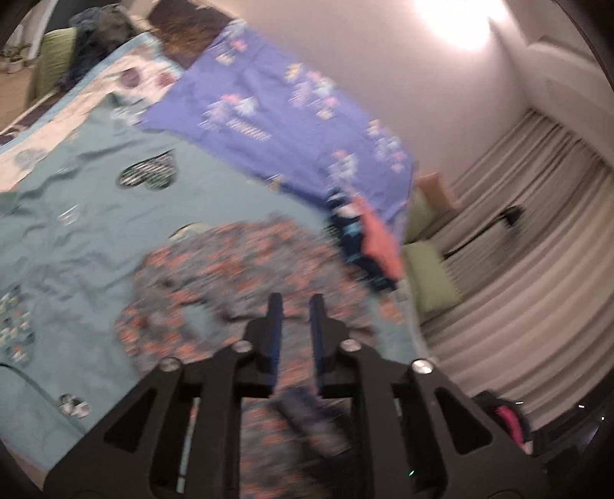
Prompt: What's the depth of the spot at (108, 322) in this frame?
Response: 25 cm.

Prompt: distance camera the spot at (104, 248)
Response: 32 cm.

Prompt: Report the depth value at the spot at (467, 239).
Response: 143 cm.

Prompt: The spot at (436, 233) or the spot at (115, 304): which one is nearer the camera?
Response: The spot at (115, 304).

